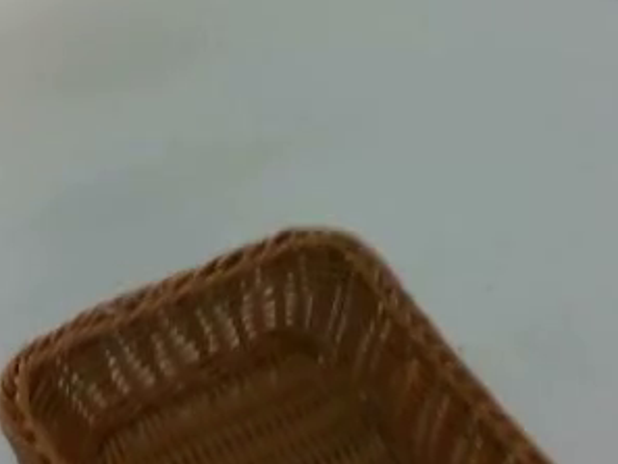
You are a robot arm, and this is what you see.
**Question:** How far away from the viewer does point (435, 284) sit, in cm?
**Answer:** 68.8 cm

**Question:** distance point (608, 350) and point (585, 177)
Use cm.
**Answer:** 13.6 cm

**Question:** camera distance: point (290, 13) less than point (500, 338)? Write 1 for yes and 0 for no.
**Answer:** 0

